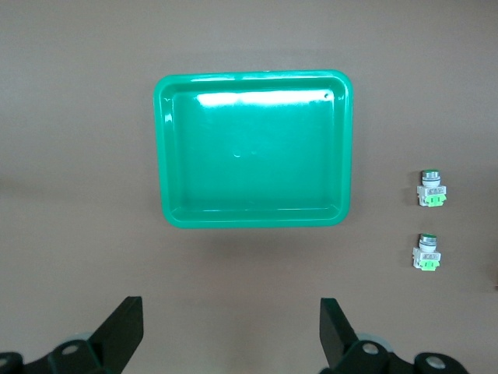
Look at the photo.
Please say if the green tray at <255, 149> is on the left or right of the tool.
The answer is right.
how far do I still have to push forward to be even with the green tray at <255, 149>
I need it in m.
The green tray at <255, 149>: 0.387 meters.
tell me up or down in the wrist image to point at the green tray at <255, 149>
Shift up.
